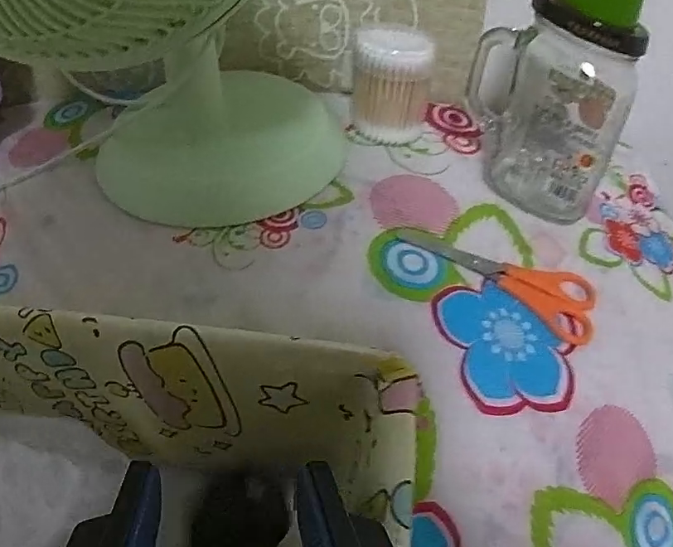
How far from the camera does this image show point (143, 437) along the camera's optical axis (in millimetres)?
163

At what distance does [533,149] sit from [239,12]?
243 millimetres

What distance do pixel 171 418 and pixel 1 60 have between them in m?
0.398

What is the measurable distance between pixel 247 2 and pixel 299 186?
175mm

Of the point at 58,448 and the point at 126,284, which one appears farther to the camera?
the point at 126,284

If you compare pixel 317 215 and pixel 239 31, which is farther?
pixel 239 31

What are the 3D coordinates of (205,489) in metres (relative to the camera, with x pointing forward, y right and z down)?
(0.176, -0.048, 0.082)

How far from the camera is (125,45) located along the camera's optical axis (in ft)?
0.668

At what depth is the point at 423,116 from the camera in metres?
0.361

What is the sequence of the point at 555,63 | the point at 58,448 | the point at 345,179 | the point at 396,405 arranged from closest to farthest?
1. the point at 396,405
2. the point at 58,448
3. the point at 555,63
4. the point at 345,179

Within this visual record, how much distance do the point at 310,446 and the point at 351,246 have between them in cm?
15.1

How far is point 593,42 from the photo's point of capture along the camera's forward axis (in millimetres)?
232

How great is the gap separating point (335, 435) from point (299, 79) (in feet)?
1.111

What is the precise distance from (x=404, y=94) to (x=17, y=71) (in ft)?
1.127

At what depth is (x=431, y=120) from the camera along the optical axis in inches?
15.48

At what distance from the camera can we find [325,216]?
0.306 meters

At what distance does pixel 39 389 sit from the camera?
0.146m

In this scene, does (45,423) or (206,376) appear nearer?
(206,376)

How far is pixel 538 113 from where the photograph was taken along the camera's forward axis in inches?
10.99

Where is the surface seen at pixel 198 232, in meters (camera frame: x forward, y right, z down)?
(0.293, -0.080, -0.025)

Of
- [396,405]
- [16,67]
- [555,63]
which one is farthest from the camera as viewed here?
[16,67]

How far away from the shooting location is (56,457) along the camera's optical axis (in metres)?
0.167

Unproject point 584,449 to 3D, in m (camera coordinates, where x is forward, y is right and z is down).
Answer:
(0.219, 0.126, 0.079)
